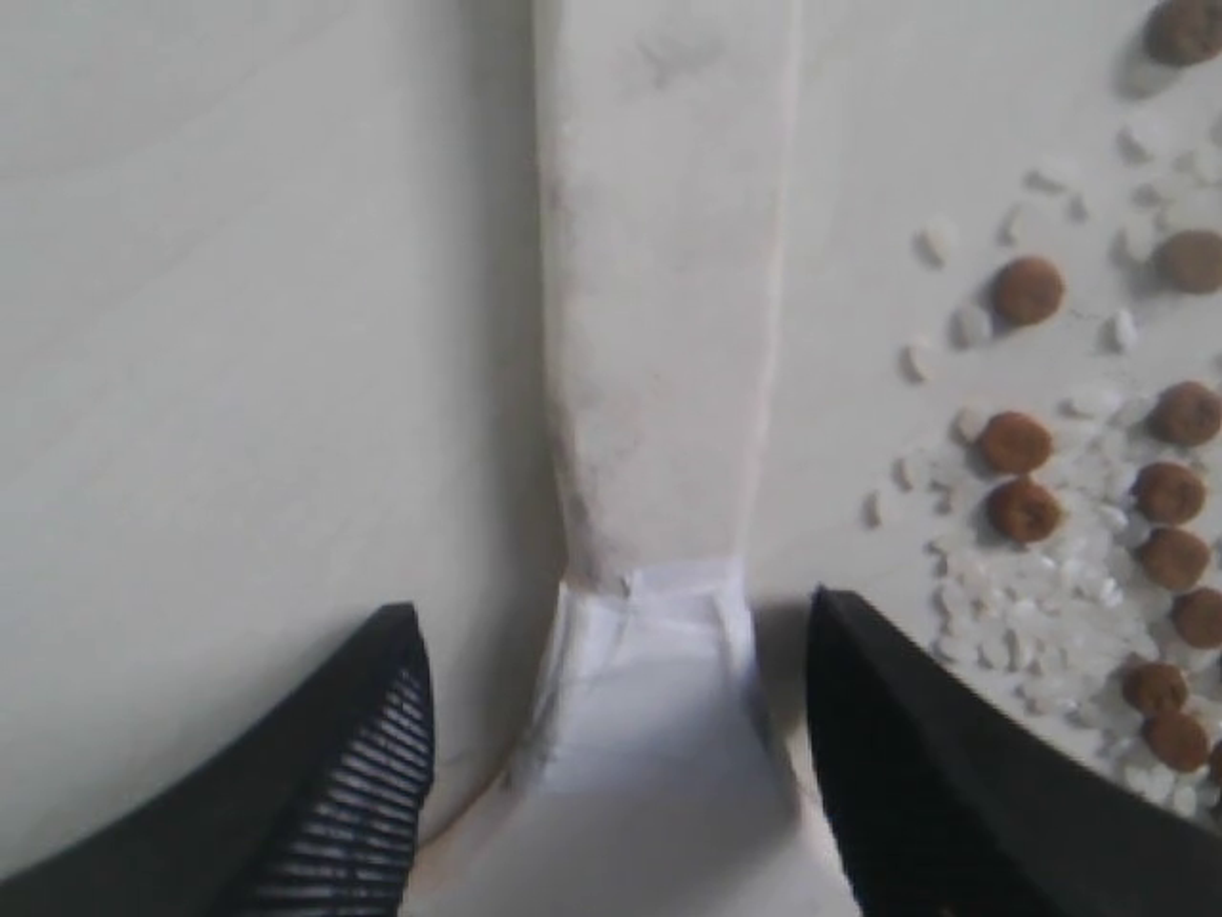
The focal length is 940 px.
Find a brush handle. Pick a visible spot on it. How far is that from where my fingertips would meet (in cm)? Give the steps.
Where the fingertips would meet: pixel (620, 666), depth ≈ 12.0 cm
Brush handle: pixel (663, 94), depth ≈ 9.2 cm
Forward = object depth - fingertip depth = 9.2 - 12.0 = -2.8 cm
Right of the fingertips ≈ 0.4 cm
Down from the fingertips ≈ -6.3 cm
Distance = √(forward² + right² + down²) = √((-2.8)² + 0.4² + (-6.3)²) = 6.9 cm
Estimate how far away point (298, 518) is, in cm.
12.0
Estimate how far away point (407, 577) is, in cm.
12.2
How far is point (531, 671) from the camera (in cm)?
12.7
